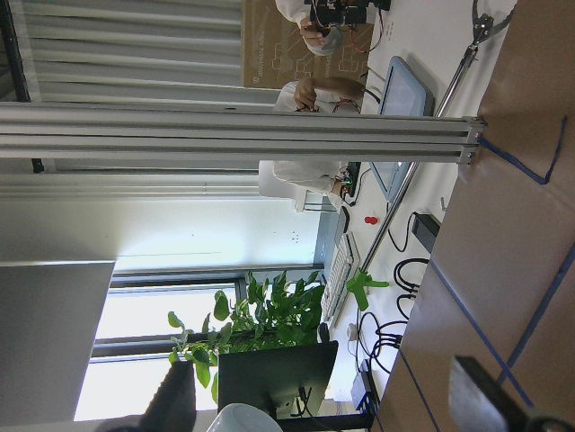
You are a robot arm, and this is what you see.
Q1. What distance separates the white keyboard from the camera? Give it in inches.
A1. about 53.5 in

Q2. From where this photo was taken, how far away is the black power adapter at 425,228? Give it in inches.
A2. about 33.8 in

